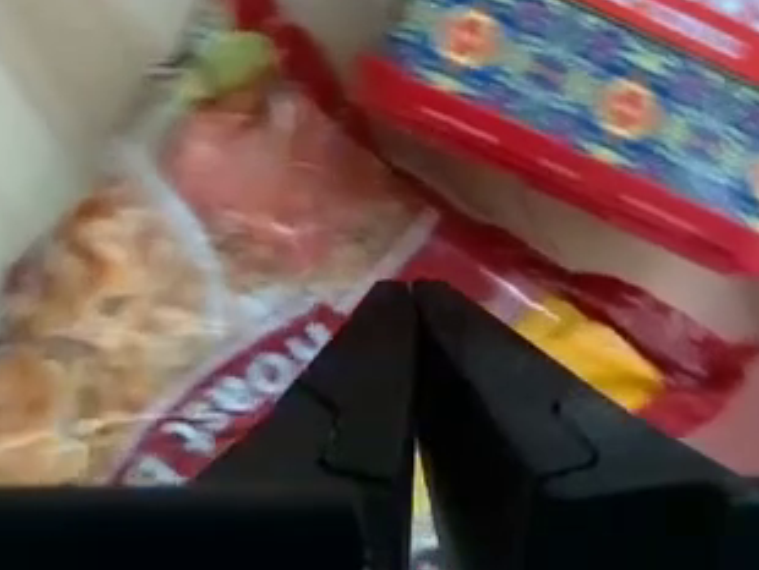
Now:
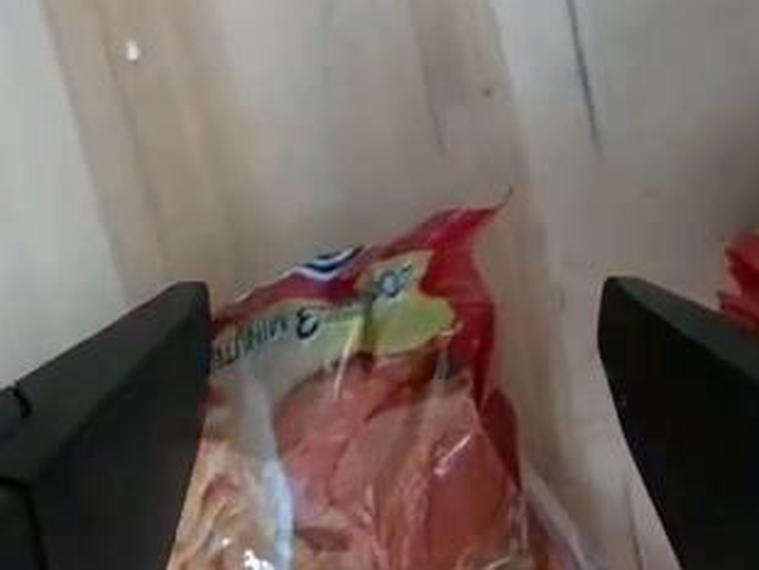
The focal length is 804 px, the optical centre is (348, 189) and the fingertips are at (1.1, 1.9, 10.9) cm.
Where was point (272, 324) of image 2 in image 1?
[149, 105]
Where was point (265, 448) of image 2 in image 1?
[162, 195]
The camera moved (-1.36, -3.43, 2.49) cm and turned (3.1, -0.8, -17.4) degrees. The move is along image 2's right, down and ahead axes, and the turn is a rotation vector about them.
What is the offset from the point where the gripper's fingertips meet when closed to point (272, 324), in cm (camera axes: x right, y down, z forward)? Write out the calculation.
In image 1: (149, 105)
Lens distortion: small
Without the rotation = (149, 105) rotated by (-3.1, 0.8, 17.4) degrees = (189, 95)
Shift in y = 95 − 324 = -229 px
Pixels from centre = 95 − 189 = -94 px
Depth = (focal length × move down − pixels from centre × move ahead) / shift = (804 × (-3.43) − (-94) × 2.49) / (-229) = (-2757.72 − (-234.06)) / (-229) = -2523.66 / (-229) = 11.0 cm
Right of the camera = (x − centre x) × depth / focal length = (272 − 348) × 11.0 / 804 = -1.0 cm
Down from the camera = (y − centre y) × depth / focal length = (324 − 189) × 11.0 / 804 = 1.8 cm
From the fingertips = (right, down, depth) − fingertips = (-1.0, 1.8, 11.0) − (1.1, 1.9, 10.9) = (-2.1, -0.1, 0.1) cm
Would closing now pinch that exact spot? maybe
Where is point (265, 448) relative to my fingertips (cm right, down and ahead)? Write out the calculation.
In image 1: (162, 195)
Lens distortion: small
Without the rotation = (162, 195) rotated by (-3.1, 0.8, 17.4) degrees = (174, 184)
Shift in y = 184 − 448 = -264 px
Pixels from centre = 184 − 189 = -5 px
Depth = (focal length × move down − pixels from centre × move ahead) / shift = (804 × (-3.43) − (-5) × 2.49) / (-264) = (-2757.72 − (-12.45)) / (-264) = -2745.27 / (-264) = 10.4 cm
Right of the camera = (x − centre x) × depth / focal length = (265 − 348) × 10.4 / 804 = -1.1 cm
Down from the camera = (y − centre y) × depth / focal length = (448 − 189) × 10.4 / 804 = 3.4 cm
From the fingertips = (right, down, depth) − fingertips = (-1.1, 3.4, 10.4) − (1.1, 1.9, 10.9) = (-2.2, 1.5, -0.5) cm
Would closing now pinch that exact spot? maybe
